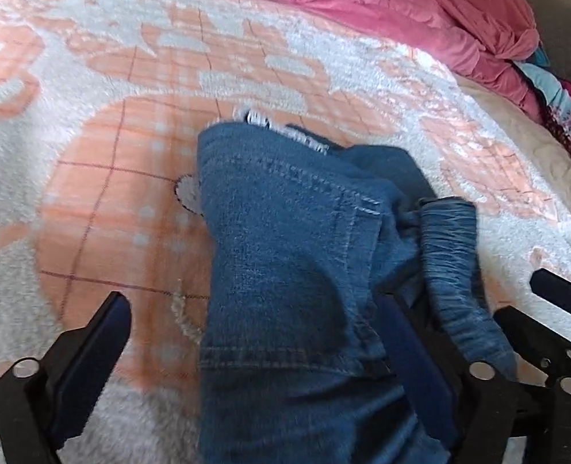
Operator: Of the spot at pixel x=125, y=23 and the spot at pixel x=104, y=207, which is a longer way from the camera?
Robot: the spot at pixel x=125, y=23
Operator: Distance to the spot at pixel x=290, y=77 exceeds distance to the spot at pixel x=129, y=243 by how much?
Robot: 0.196 m
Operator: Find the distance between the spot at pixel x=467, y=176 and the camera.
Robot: 0.361 m
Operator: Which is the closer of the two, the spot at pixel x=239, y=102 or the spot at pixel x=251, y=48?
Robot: the spot at pixel x=239, y=102
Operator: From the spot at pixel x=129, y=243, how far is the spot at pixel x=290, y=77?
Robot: 0.274 m
